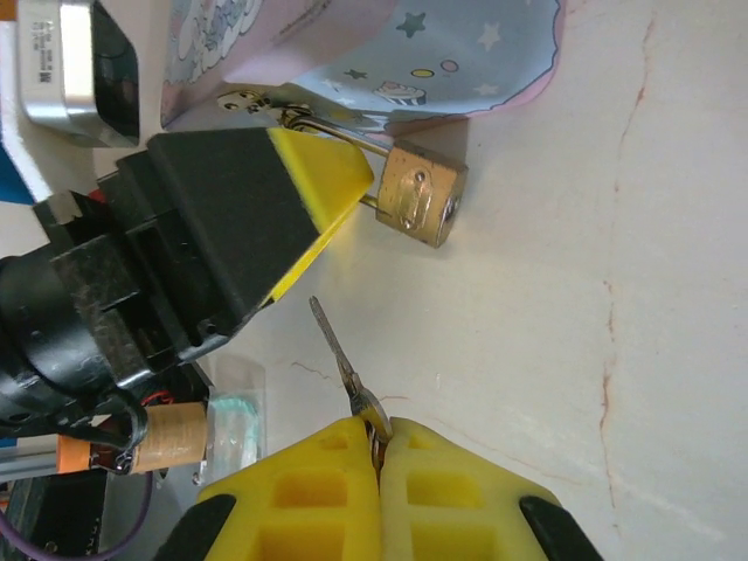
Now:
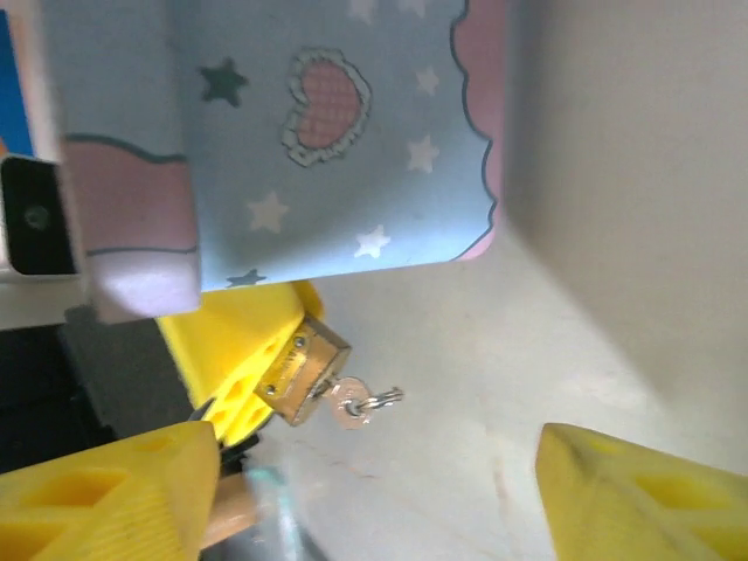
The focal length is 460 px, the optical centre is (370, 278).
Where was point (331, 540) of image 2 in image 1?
hidden
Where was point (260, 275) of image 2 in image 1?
moved
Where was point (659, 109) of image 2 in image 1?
out of view
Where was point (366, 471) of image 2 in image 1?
[389, 390]
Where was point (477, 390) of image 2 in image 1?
[606, 277]
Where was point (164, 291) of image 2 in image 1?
moved
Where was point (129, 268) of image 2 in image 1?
moved
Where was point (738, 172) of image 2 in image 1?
out of view
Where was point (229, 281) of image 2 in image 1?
moved
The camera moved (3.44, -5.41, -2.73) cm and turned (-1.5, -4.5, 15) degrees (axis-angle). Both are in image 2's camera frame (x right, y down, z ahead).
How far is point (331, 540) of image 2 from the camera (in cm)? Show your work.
In image 1: hidden, so can't triangulate
Depth ≈ 26.2 cm
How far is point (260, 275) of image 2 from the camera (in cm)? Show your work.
In image 1: it moved, so can't triangulate
Depth ≈ 8.2 cm
